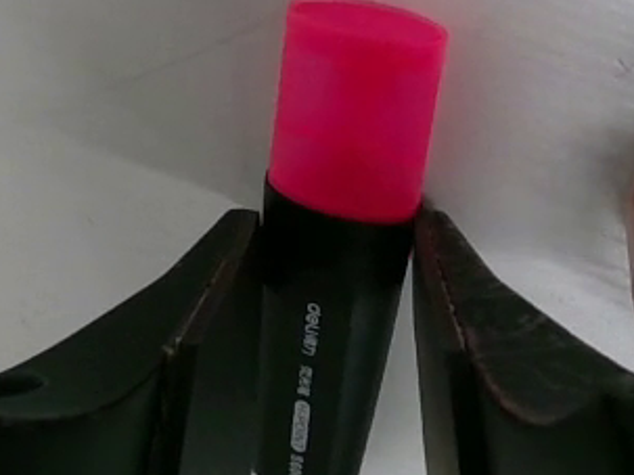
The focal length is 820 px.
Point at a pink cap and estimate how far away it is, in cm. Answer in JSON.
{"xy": [363, 61], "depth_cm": 12.0}
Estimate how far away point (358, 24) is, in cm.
12.4
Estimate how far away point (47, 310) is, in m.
0.181
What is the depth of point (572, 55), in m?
0.131
